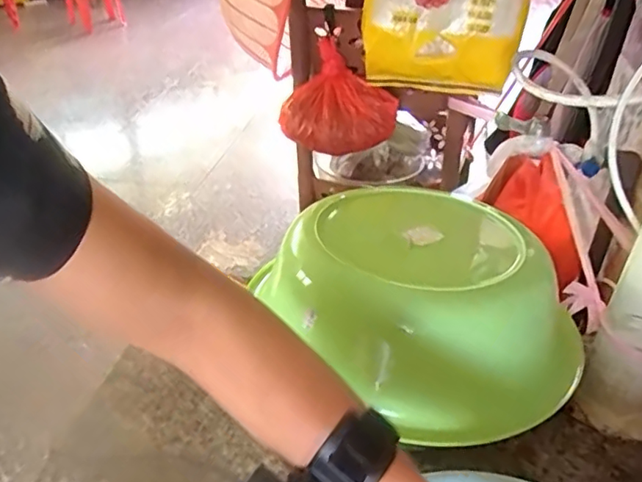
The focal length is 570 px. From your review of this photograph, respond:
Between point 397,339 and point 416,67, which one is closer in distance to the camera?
point 397,339

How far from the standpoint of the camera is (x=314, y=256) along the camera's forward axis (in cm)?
53.0

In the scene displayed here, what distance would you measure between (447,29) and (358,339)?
45.4 centimetres

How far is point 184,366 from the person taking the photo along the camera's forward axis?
0.358 metres

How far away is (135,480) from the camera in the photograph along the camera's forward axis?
0.525 metres

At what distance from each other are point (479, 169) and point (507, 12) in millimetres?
224

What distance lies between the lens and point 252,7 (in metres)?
0.802

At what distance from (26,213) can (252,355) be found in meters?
0.144

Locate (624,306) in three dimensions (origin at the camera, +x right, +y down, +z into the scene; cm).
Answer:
(28.4, 6.1, 53.0)

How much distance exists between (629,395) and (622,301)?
0.323 feet

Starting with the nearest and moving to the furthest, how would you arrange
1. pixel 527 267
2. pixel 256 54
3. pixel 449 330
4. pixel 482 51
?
pixel 449 330, pixel 527 267, pixel 482 51, pixel 256 54

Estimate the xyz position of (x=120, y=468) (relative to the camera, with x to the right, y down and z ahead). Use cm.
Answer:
(-18.8, 21.3, 53.3)

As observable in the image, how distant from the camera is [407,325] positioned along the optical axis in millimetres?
477

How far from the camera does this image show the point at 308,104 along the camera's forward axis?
2.807 ft

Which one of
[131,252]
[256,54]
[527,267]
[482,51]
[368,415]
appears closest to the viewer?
[131,252]

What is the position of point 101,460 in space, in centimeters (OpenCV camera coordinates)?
(-20.7, 20.7, 53.5)

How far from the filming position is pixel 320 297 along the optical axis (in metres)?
0.521

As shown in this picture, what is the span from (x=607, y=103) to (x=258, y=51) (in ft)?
1.677

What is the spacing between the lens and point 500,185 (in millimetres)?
843

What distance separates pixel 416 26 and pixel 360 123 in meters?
0.159

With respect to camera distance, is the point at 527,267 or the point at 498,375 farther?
the point at 527,267

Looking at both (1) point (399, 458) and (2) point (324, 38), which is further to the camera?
(2) point (324, 38)

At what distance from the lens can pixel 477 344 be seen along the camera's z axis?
0.454m
